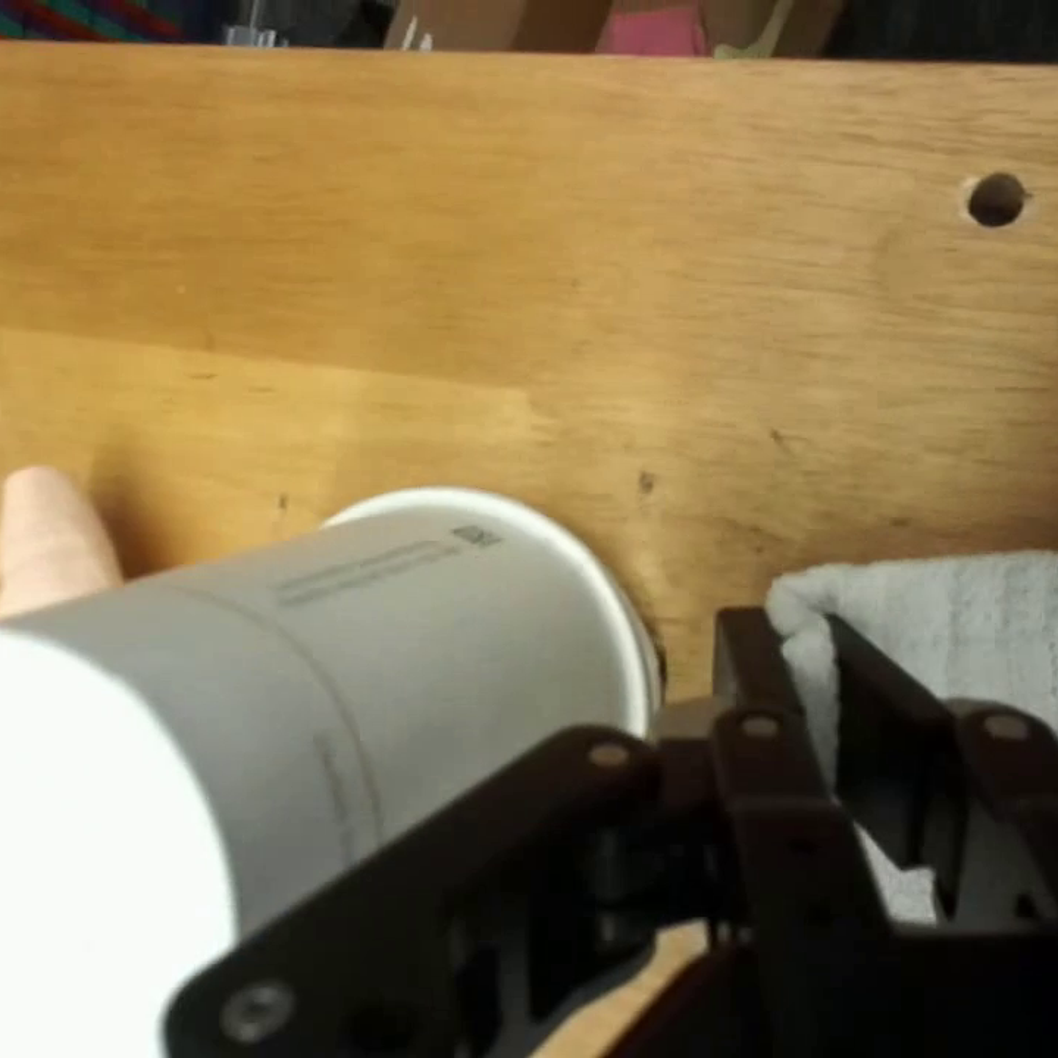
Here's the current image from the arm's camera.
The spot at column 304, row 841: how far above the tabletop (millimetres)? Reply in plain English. It's 103 millimetres up.
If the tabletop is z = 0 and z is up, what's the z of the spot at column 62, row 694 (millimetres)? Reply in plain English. It's 116 millimetres up.
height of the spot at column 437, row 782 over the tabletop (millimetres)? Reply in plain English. It's 75 millimetres up.
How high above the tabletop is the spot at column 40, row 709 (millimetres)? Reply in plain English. Its height is 115 millimetres.
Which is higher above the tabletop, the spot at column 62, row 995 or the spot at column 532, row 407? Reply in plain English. The spot at column 62, row 995 is higher.
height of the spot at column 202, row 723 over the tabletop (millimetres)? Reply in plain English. Its height is 112 millimetres.
